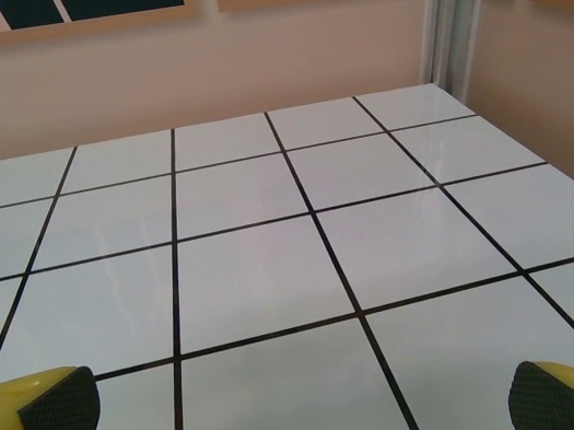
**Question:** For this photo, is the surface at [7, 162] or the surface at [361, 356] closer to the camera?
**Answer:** the surface at [361, 356]

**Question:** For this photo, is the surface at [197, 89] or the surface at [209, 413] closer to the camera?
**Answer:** the surface at [209, 413]

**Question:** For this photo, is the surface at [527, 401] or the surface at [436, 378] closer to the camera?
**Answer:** the surface at [527, 401]

